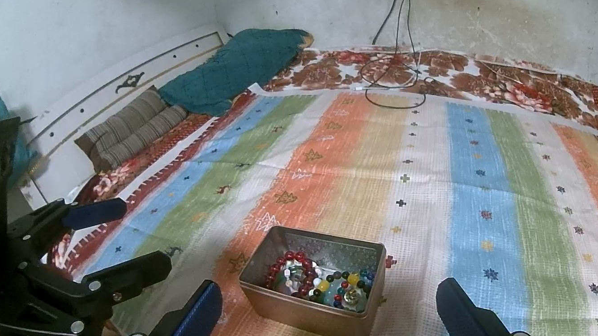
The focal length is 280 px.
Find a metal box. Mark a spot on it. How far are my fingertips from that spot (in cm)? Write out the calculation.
Where the fingertips would meet: pixel (335, 285), depth ~ 12.9 cm
Metal box: pixel (335, 253), depth ~ 32.2 cm
Ahead = object depth - fingertip depth = 32.2 - 12.9 = 19.3 cm
Right of the fingertips ~ 0.1 cm
Down from the fingertips ~ 1.5 cm
Straight-line distance = sqrt(ahead**2 + right**2 + down**2) = sqrt(19.3**2 + 0.1**2 + 1.5**2) = 19.4 cm
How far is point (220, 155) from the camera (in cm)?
60.9
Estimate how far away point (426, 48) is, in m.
0.917
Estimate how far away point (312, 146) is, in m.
0.579
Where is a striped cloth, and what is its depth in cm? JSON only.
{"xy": [524, 206], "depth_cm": 38.5}
